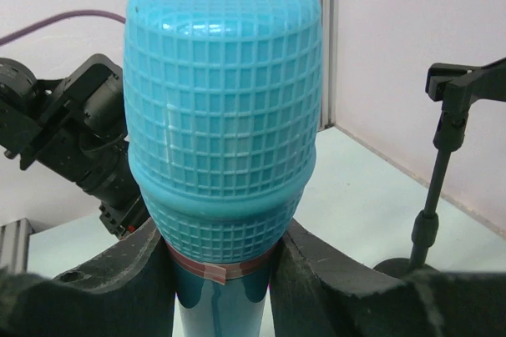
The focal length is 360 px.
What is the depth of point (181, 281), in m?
0.107
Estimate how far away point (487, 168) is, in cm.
54.6
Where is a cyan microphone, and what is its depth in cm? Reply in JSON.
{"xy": [224, 26], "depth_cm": 5.7}
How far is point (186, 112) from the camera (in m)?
0.064
